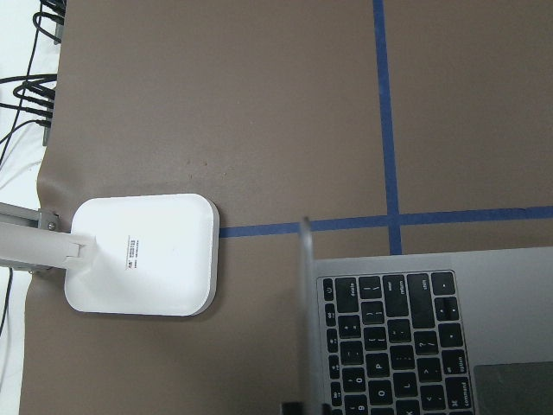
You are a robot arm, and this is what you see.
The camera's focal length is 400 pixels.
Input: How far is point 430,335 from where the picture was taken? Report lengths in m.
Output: I'd say 0.323 m.
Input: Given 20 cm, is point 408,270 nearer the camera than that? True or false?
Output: false
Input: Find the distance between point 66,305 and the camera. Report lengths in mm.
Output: Estimated at 435 mm.
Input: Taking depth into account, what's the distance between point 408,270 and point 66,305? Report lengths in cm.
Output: Straight line: 35.7 cm.
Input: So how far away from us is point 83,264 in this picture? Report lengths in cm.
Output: Somewhere near 41.1 cm.
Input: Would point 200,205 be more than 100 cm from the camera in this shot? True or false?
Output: false
